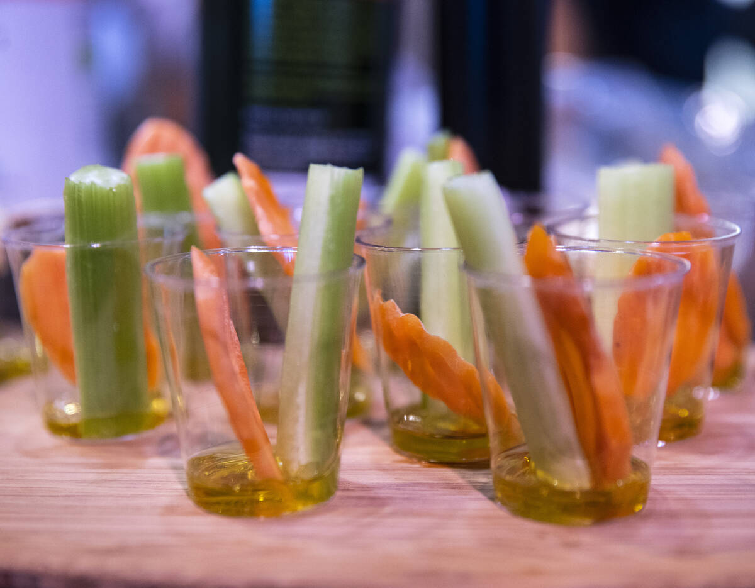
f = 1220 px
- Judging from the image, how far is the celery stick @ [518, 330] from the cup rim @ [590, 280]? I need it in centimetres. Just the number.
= 1.8
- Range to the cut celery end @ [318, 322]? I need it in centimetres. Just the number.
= 26.0
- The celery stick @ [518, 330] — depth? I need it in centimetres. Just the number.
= 25.0
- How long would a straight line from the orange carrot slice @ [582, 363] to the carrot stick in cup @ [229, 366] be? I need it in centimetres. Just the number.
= 7.3
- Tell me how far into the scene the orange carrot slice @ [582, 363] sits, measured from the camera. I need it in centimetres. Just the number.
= 25.0
